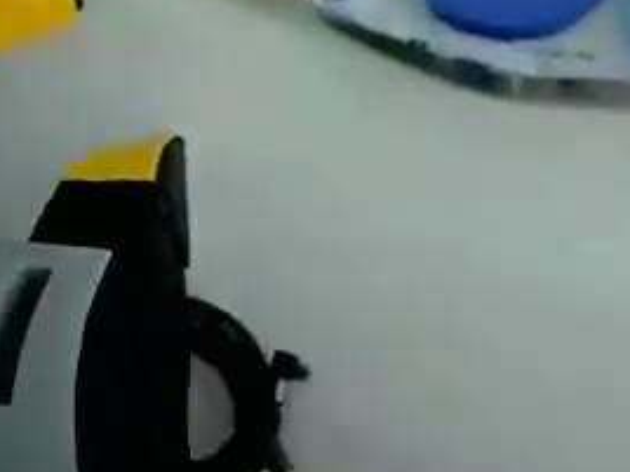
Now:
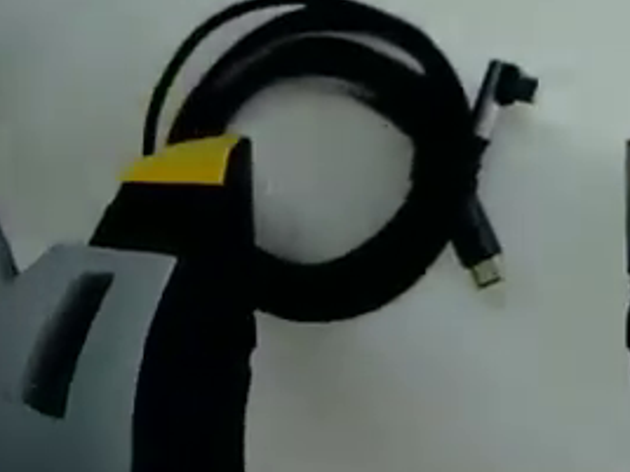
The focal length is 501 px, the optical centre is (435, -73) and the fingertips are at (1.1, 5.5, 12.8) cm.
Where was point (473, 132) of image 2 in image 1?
[274, 397]
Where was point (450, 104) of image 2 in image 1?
[256, 372]
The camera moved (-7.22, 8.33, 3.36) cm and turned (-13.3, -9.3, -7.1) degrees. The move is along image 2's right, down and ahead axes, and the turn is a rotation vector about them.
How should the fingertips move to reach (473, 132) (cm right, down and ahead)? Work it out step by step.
Match in image 1: (274, 397)
Lens distortion: too large to triangulate
Depth by eye ≈ 12.6 cm
Right of the camera ≈ 1.0 cm
Down from the camera ≈ 5.5 cm
Offset = (right, down, depth) - fingertips = (1.0, 5.5, 12.6) - (1.1, 5.5, 12.8) = (-0.1, 0.0, -0.2) cm
Between the fingers? yes
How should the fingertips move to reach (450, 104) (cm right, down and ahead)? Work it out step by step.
Match in image 1: (256, 372)
Lens distortion: too large to triangulate
Depth by eye ≈ 13.4 cm
Right of the camera ≈ 0.4 cm
Down from the camera ≈ 5.0 cm
Offset = (right, down, depth) - fingertips = (0.4, 5.0, 13.4) - (1.1, 5.5, 12.8) = (-0.7, -0.5, 0.6) cm
Between the fingers? maybe
